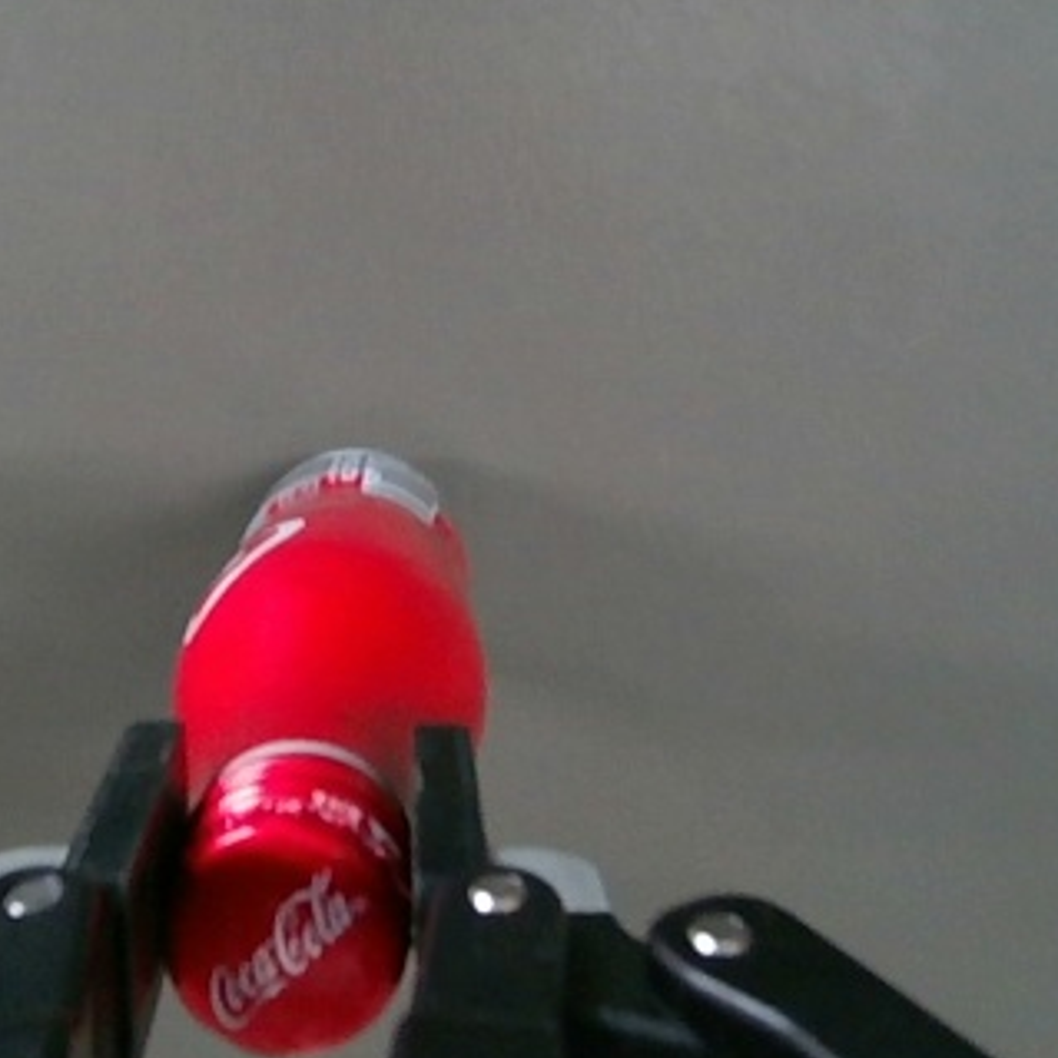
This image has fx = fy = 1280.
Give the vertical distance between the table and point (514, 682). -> Around 0.0 cm
